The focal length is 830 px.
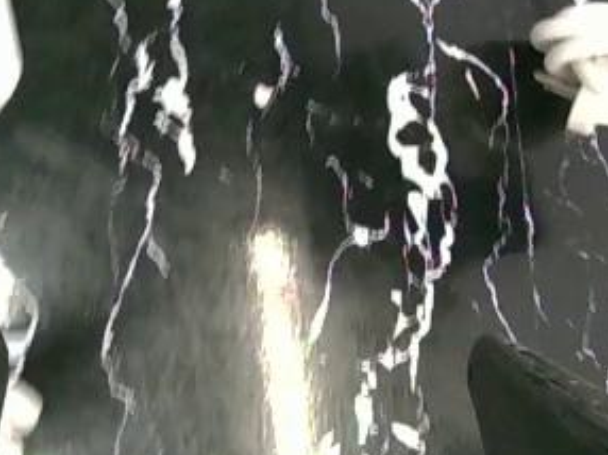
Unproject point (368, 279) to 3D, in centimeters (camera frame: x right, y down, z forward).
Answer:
(2.2, 1.8, 28.4)

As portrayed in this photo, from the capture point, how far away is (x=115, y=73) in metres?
0.24

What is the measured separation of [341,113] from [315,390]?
93mm

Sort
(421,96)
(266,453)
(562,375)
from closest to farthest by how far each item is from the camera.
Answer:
(562,375) → (266,453) → (421,96)

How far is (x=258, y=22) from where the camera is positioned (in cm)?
26.8

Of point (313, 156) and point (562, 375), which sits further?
point (313, 156)

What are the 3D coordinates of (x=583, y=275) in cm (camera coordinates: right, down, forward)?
(11.3, 2.0, 34.3)

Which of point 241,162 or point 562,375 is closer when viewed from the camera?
point 562,375

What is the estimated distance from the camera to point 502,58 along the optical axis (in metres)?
0.33

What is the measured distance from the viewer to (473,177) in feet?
1.03

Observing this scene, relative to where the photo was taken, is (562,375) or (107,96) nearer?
(562,375)

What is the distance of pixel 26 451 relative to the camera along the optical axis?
0.22 meters

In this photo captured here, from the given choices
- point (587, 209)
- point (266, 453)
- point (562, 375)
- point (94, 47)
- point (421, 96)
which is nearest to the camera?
point (562, 375)

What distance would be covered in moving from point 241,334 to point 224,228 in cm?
3.3

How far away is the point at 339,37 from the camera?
28.5cm

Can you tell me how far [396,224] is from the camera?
0.29m

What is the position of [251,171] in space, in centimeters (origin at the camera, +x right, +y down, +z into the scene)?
(-1.7, -1.8, 26.2)

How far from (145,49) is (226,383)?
0.10 metres

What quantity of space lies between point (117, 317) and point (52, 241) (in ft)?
0.10

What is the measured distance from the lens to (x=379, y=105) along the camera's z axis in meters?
0.29

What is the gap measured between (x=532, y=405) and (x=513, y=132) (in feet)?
0.72

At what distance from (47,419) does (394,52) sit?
0.17 m

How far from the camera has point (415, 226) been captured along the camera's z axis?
0.975 ft
